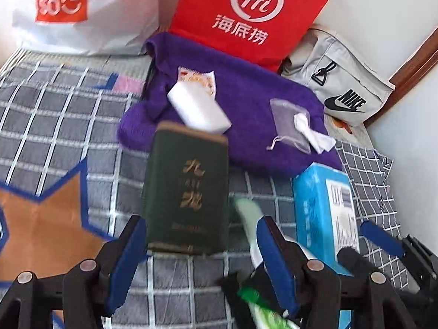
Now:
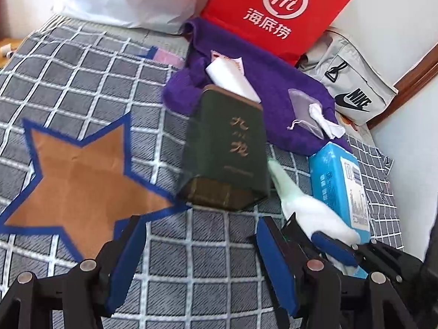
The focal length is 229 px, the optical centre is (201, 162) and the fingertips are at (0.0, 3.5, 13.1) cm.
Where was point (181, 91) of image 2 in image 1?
[135, 130]
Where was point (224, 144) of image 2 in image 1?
[174, 197]
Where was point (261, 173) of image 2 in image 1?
[218, 227]
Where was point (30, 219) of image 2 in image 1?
[4, 273]
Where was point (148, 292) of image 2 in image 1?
out of view
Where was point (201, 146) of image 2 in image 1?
[151, 199]
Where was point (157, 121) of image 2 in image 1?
[113, 165]
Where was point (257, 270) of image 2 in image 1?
[226, 313]
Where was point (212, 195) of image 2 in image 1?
[172, 244]
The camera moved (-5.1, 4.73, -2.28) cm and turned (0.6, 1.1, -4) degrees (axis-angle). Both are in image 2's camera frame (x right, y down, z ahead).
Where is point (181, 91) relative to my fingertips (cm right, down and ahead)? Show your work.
Match in image 1: (135, 130)
Lens distortion: small
With the camera's turn undone = (135, 130) rotated by (-0.6, -1.1, 4) degrees = (133, 128)
Parallax in x = 133 − 181 = -48 px
Pixels from centre = 133 − 201 = -68 px
Depth = (focal length × move right − pixels from centre × move ahead) ÷ parallax = (229 × (-5.1) − (-68) × (-2.28)) ÷ (-48) = (-1167.9 − 155.04) ÷ (-48) = -1322.94 ÷ (-48) = 27.6 cm
Right of the camera ≈ -2.5 cm
Down from the camera ≈ -8.8 cm
Offset = (right, down, depth) − fingertips = (-2.5, -8.8, 27.6) − (0.0, 3.5, 13.1) = (-2.5, -12.3, 14.5) cm
Would closing now pinch that exact spot? no
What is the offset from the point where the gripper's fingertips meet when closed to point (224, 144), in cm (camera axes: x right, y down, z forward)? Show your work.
Match in image 1: (174, 197)
Lens distortion: small
With the camera's turn undone = (174, 197) rotated by (-0.6, -1.1, 4) degrees = (167, 197)
Parallax in x = 167 − 224 = -57 px
Pixels from centre = 167 − 201 = -34 px
Depth = (focal length × move right − pixels from centre × move ahead) ÷ parallax = (229 × (-5.1) − (-34) × (-2.28)) ÷ (-57) = (-1167.9 − 77.52) ÷ (-57) = -1245.42 ÷ (-57) = 21.8 cm
Right of the camera = (x − centre x) × depth ÷ focal length = (224 − 201) × 21.8 ÷ 229 = 2.2 cm
Down from the camera = (y − centre y) × depth ÷ focal length = (144 − 162) × 21.8 ÷ 229 = -1.7 cm
Offset = (right, down, depth) − fingertips = (2.2, -1.7, 21.8) − (0.0, 3.5, 13.1) = (2.2, -5.2, 8.7) cm
Would closing now pinch that exact spot? no
